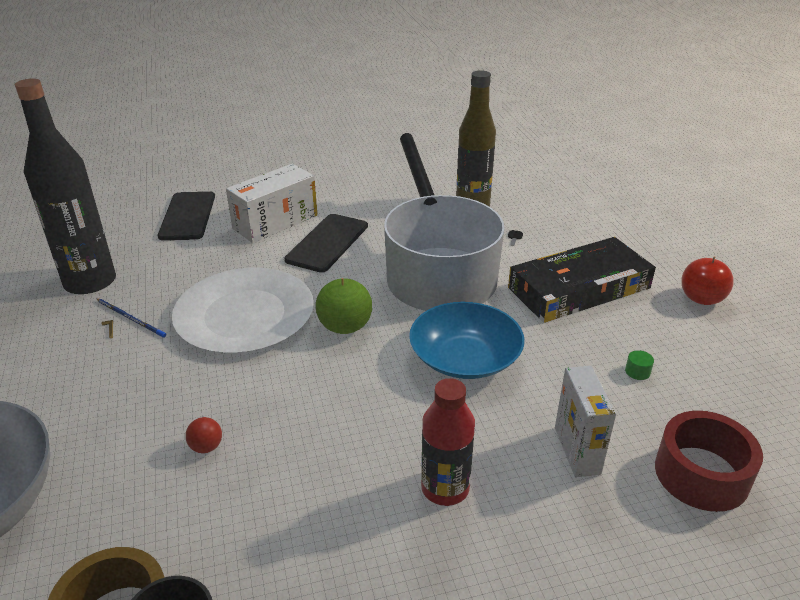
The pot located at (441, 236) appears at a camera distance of 1143 mm.
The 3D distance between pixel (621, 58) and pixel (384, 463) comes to 1459 mm.
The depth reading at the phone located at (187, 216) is 1229 mm.
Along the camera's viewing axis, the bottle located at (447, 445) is 709 mm out.
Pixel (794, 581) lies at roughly 694 mm from the camera.
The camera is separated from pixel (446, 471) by 732 mm.
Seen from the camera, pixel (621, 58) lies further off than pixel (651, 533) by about 1143 mm.
